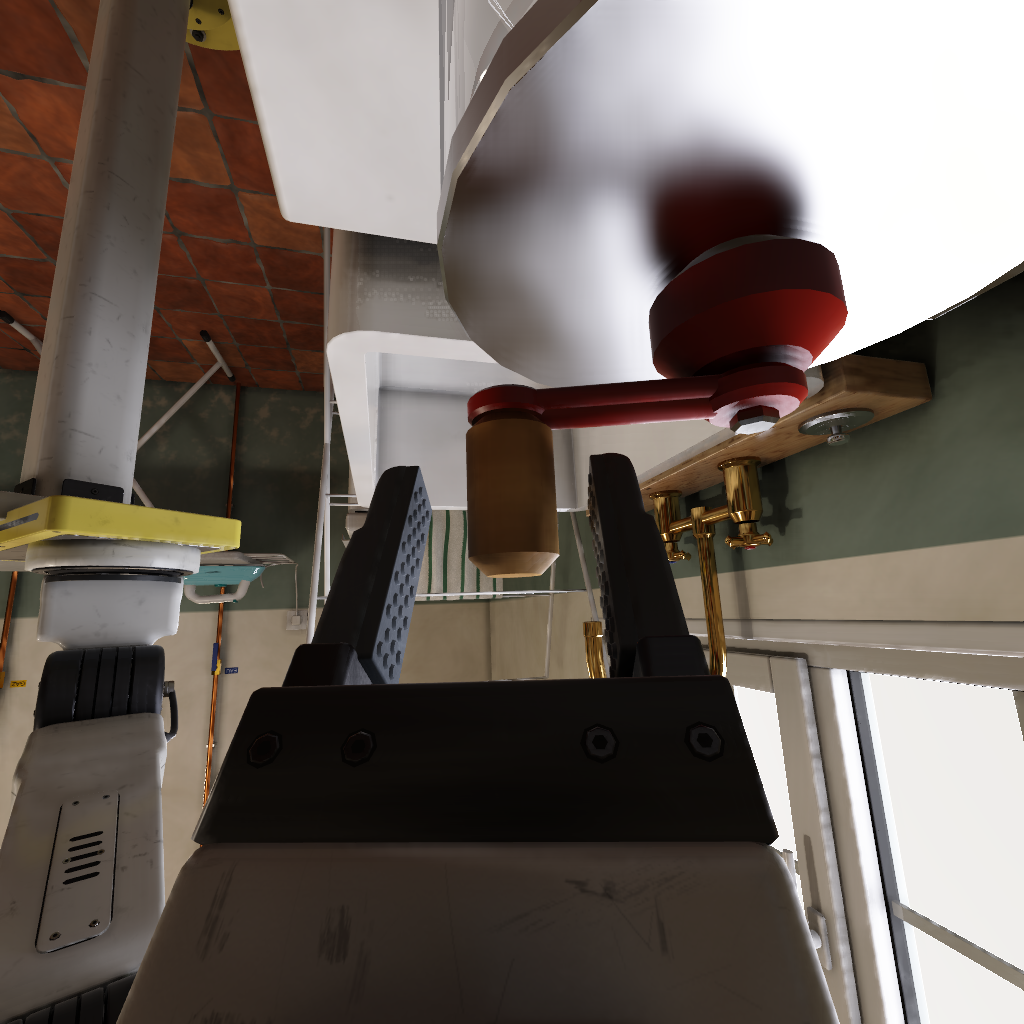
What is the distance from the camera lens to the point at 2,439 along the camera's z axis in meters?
2.035

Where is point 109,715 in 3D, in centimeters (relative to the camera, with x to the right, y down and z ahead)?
(-35.9, 18.2, 43.6)

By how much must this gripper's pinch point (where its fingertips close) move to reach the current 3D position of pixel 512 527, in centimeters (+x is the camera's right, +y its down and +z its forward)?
(0.2, 1.1, -2.1)

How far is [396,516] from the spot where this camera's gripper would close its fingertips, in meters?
0.032

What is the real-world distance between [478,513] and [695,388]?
0.193 ft

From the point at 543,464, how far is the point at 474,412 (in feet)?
0.071

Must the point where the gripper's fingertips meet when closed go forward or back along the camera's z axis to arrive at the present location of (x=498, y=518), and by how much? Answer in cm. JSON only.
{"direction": "back", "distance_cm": 2.1}

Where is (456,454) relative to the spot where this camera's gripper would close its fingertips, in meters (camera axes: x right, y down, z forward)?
(-0.105, -0.103, 0.809)

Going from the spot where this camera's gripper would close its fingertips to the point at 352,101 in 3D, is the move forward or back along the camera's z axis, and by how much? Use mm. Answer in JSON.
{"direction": "forward", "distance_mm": 107}

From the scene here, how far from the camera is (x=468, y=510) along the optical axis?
117mm

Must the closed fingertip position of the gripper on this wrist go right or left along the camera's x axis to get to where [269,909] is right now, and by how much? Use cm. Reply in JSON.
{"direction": "left", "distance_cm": 2.4}

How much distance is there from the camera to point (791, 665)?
2.580 feet

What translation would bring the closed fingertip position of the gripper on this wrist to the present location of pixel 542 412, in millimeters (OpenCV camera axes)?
(9, -17, -10)

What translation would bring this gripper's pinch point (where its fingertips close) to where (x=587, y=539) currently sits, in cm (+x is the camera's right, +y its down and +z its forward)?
(19.8, 7.9, 114.3)

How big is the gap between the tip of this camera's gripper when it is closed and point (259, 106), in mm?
250

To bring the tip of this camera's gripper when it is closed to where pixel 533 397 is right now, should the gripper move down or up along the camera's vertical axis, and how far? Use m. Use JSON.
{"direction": "up", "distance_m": 0.020}

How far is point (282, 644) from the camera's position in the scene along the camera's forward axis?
2.146 m

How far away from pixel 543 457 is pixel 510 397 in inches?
0.64

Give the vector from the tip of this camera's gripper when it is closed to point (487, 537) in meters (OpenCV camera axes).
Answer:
(-0.004, 0.013, -0.020)

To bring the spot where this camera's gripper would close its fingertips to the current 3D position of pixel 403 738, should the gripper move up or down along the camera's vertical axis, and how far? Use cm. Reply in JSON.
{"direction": "down", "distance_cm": 3.8}
